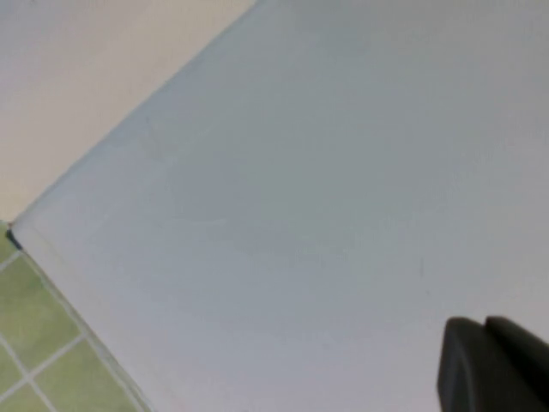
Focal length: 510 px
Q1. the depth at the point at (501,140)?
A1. about 18.4 centimetres

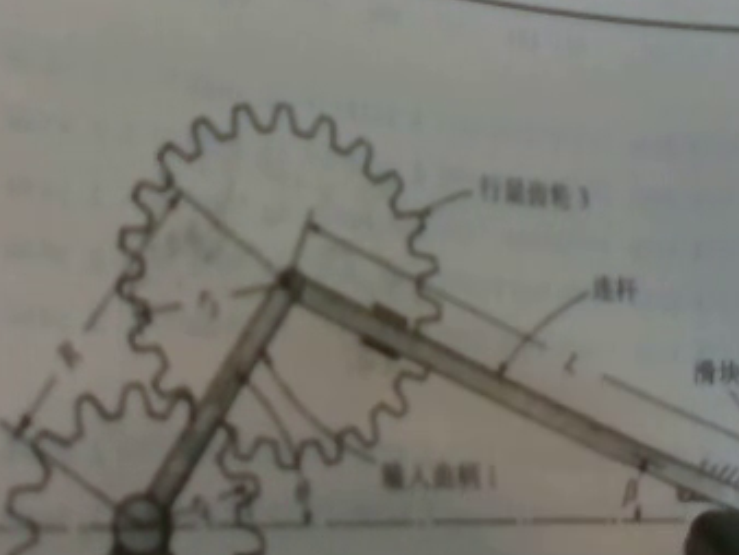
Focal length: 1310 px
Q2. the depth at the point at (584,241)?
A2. about 13.4 centimetres

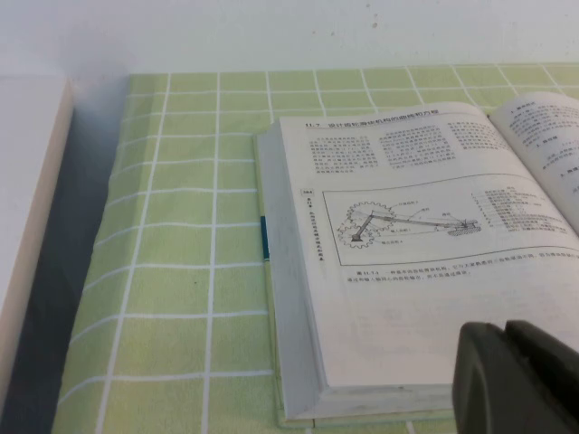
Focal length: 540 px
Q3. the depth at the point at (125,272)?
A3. about 33.4 centimetres

